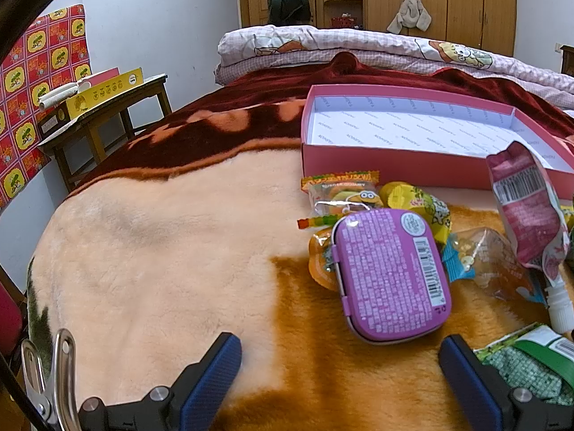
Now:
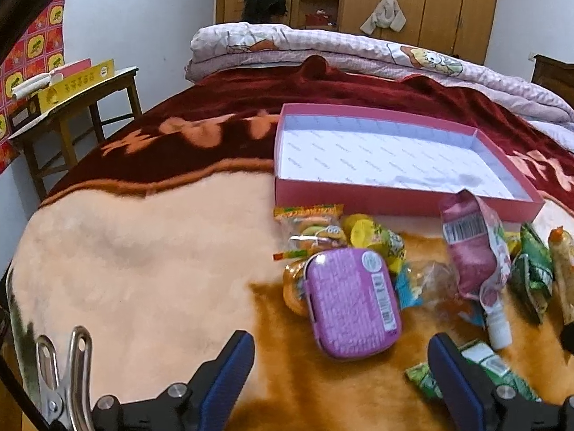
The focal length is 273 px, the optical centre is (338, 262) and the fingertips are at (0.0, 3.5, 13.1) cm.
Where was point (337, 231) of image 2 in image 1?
[372, 196]
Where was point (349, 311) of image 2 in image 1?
[387, 280]
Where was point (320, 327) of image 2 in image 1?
[351, 301]
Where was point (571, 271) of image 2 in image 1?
out of view
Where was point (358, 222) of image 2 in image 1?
[397, 188]
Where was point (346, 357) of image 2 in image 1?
[384, 339]
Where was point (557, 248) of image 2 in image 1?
out of view
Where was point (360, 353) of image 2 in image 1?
[401, 333]
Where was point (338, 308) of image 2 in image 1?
[374, 277]
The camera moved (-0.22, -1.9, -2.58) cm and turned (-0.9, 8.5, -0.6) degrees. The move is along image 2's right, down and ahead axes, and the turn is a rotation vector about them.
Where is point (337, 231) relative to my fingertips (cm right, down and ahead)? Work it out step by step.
In image 1: (372, 196)
Lens distortion: small
Corrected for the turn = (372, 196) rotated by (0.9, -8.5, 0.6) degrees = (332, 192)
Shift in y = 192 − 231 = -39 px
Pixels from centre = 192 − 262 = -70 px
Depth = (focal length × move down − pixels from centre × move ahead) / shift = (273 × (-1.9) − (-70) × (-2.58)) / (-39) = (-518.7 − 180.6) / (-39) = -699.3 / (-39) = 17.9 cm
Right of the camera = (x − centre x) × depth / focal length = (337 − 338) × 17.9 / 273 = -0.1 cm
Down from the camera = (y − centre y) × depth / focal length = (231 − 262) × 17.9 / 273 = -2.0 cm
From the fingertips = (right, down, depth) − fingertips = (-0.1, -2.0, 17.9) − (0.0, 3.5, 13.1) = (-0.1, -5.5, 4.8) cm
Between the fingers? no
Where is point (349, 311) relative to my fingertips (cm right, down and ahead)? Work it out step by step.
In image 1: (387, 280)
Lens distortion: small
Corrected for the turn = (387, 280) rotated by (0.9, -8.5, 0.6) degrees = (346, 276)
Shift in y = 276 − 311 = -35 px
Pixels from centre = 276 − 262 = 14 px
Depth = (focal length × move down − pixels from centre × move ahead) / shift = (273 × (-1.9) − 14 × (-2.58)) / (-35) = (-518.7 − (-36.12)) / (-35) = -482.58 / (-35) = 13.8 cm
Right of the camera = (x − centre x) × depth / focal length = (349 − 338) × 13.8 / 273 = 0.6 cm
Down from the camera = (y − centre y) × depth / focal length = (311 − 262) × 13.8 / 273 = 2.5 cm
From the fingertips = (right, down, depth) − fingertips = (0.6, 2.5, 13.8) − (0.0, 3.5, 13.1) = (0.6, -1.0, 0.7) cm
Between the fingers? maybe
